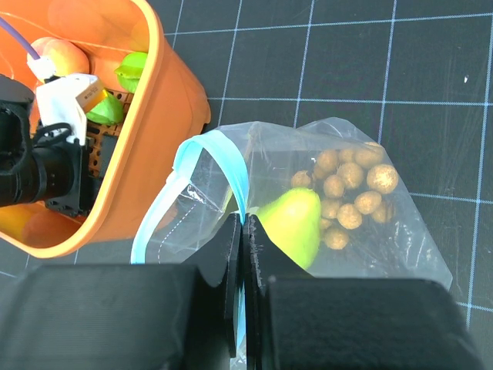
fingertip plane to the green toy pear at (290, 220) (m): 0.06
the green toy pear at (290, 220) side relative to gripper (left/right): right
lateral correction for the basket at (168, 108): left
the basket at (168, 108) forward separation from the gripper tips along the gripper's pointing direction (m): 0.18
